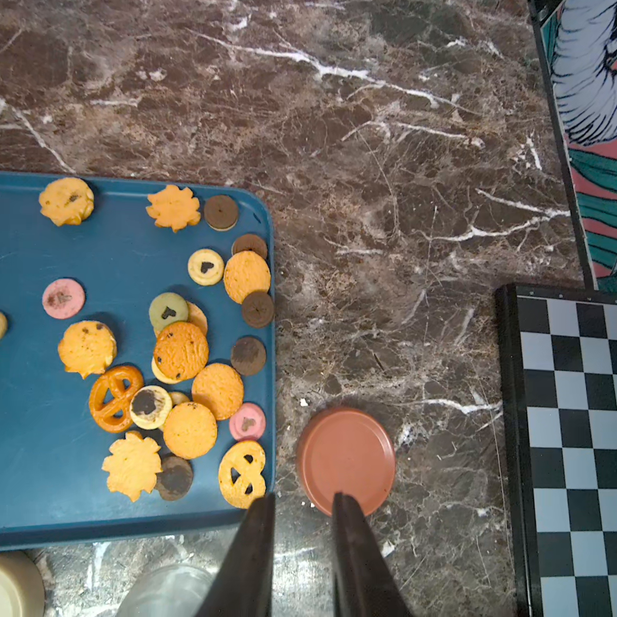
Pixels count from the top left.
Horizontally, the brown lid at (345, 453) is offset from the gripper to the right.
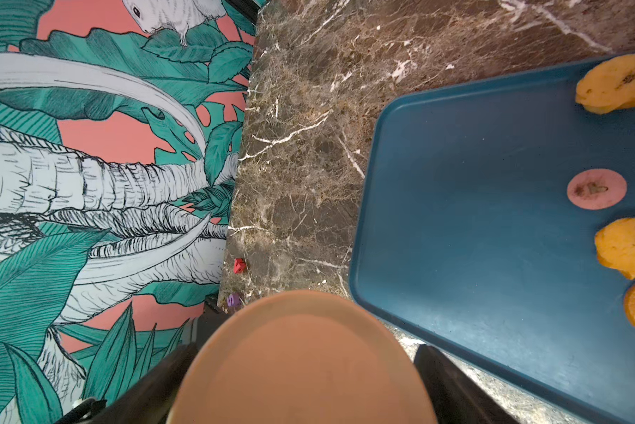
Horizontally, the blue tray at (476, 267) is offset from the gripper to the right.
